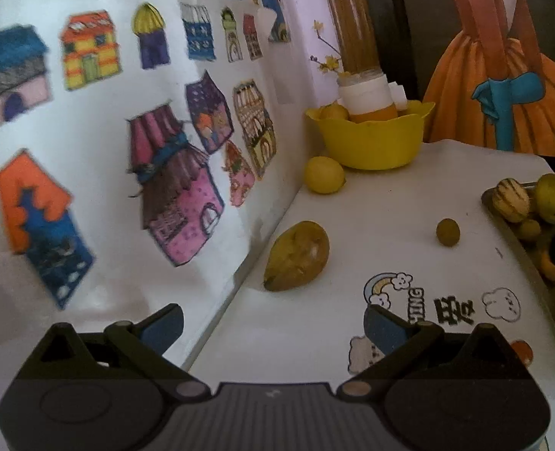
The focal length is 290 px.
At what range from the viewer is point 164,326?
0.112 metres

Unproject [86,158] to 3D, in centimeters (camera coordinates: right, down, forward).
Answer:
(-10.4, -3.8, 12.6)

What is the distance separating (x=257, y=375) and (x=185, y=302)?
0.078m

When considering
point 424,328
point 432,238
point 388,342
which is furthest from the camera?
point 432,238

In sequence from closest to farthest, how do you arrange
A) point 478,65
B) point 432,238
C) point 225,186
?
point 225,186 → point 432,238 → point 478,65

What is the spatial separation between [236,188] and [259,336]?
0.132 m

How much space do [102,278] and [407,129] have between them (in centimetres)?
40.6

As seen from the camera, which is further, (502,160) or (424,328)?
(502,160)

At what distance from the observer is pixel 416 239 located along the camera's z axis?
28.7 cm

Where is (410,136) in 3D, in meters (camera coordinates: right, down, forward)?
(0.200, -0.136, 0.379)

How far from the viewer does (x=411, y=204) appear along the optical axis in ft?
1.131

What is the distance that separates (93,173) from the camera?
132mm

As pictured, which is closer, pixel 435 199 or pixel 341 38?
pixel 435 199

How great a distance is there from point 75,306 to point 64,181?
6.8 cm

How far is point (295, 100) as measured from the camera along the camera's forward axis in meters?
0.422

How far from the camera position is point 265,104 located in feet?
1.053

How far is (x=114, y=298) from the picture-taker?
144 mm

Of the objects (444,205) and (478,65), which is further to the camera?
(478,65)

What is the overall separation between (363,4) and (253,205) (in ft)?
1.550

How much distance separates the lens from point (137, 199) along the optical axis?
0.534ft

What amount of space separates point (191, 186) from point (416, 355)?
0.187 metres

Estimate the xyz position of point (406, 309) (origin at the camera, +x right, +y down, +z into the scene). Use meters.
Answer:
(0.111, 0.070, 0.215)

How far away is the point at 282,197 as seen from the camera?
0.369 meters
